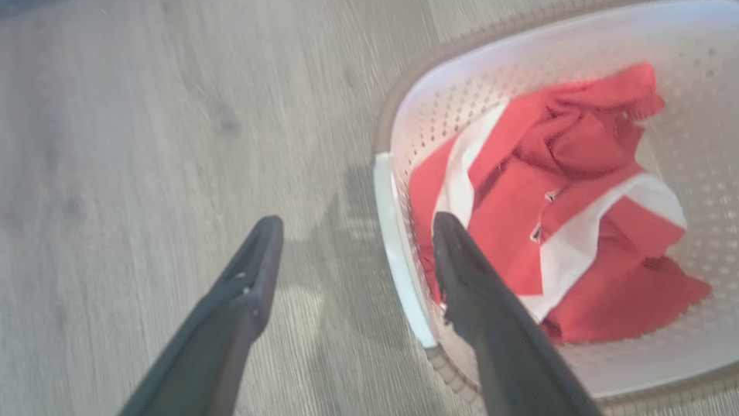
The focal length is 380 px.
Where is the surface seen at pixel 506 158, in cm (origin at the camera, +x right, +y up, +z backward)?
(11.2, 4.1, -30.9)

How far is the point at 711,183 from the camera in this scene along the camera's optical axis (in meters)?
0.303

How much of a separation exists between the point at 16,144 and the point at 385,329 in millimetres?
461

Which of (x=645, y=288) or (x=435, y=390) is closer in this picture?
(x=645, y=288)

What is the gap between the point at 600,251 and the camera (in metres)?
0.293

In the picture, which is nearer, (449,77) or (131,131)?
(449,77)

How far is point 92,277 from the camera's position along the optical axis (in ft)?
1.307

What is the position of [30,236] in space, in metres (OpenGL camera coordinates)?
(-0.372, -0.032, -0.408)

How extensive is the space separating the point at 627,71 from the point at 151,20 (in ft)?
1.574

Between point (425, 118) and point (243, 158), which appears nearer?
point (425, 118)

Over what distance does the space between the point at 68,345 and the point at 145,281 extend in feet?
0.357

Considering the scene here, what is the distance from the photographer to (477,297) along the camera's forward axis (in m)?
0.081

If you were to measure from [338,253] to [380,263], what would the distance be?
0.042 m

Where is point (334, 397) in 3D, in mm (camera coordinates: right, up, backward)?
(-33, -178, -370)

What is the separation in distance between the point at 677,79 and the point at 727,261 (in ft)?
0.491

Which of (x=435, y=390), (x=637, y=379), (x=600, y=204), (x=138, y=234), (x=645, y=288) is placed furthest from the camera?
(x=138, y=234)

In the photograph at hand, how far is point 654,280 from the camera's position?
0.289 meters

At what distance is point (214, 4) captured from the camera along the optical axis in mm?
399

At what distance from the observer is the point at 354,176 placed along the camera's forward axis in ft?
1.241

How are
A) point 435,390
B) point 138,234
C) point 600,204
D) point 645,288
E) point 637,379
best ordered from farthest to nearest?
point 138,234 > point 435,390 > point 645,288 > point 600,204 > point 637,379

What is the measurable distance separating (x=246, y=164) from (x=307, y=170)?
6.5 centimetres

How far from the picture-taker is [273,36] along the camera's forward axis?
1.286 feet

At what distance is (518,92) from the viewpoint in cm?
31.3
